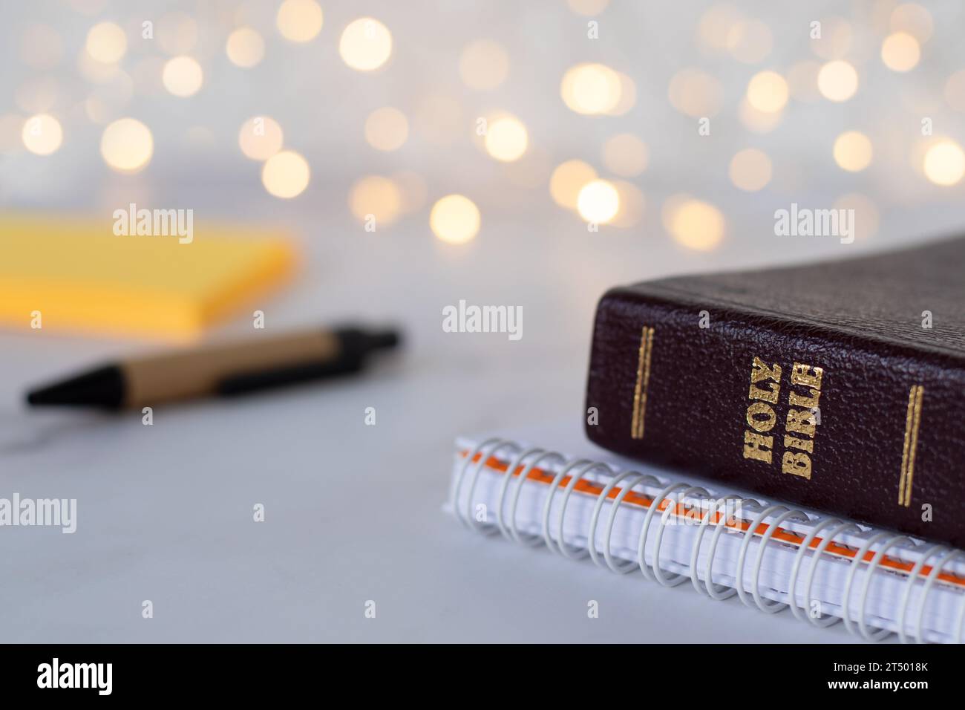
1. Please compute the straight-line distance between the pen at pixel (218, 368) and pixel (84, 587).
13.9 centimetres
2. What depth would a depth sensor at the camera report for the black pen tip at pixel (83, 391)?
54.4 centimetres
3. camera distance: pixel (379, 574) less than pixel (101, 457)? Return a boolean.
true
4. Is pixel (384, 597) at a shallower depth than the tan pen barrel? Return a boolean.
true
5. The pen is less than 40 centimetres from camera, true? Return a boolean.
false
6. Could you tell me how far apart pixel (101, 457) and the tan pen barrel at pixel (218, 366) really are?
6.3 centimetres
